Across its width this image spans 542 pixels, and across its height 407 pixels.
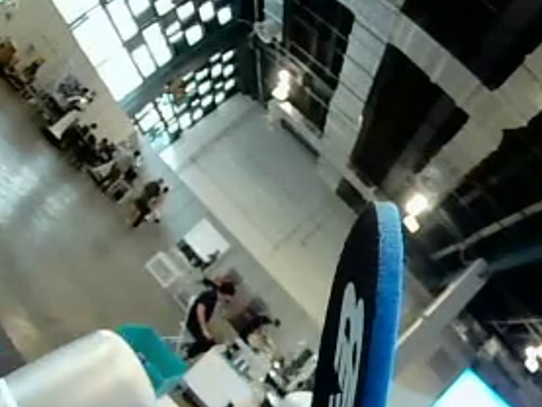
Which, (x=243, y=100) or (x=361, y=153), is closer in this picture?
(x=361, y=153)

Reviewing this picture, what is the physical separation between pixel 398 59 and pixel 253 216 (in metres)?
4.069

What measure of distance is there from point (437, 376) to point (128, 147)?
7782mm

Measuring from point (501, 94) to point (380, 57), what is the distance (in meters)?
2.217

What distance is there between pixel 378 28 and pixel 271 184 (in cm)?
402.8

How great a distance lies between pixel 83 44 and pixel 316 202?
5718mm

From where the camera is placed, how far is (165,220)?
8.140m

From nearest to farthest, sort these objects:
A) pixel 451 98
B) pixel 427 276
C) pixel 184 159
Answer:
pixel 451 98
pixel 427 276
pixel 184 159

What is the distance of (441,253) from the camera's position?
314.10 inches

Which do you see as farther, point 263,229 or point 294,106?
point 294,106

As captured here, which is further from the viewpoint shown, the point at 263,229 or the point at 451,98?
the point at 263,229

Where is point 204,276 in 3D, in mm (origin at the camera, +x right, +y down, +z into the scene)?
(-1235, 1296, 7488)

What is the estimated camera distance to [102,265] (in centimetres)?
533.7

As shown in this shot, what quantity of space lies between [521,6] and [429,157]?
11.332 feet

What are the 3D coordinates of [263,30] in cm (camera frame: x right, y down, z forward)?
(-32.1, -375.8, 841.6)

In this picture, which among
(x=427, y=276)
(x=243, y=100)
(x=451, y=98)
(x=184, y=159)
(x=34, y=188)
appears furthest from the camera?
(x=243, y=100)

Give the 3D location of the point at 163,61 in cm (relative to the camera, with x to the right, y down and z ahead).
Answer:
(-239.4, -315.4, 847.6)

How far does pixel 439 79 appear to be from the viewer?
17.726 ft

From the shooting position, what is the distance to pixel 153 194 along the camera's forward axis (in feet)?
26.794

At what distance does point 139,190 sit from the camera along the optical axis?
8272mm

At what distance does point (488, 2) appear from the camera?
160.81 inches

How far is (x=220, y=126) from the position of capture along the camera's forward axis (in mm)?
9450

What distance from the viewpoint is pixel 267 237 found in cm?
810.2
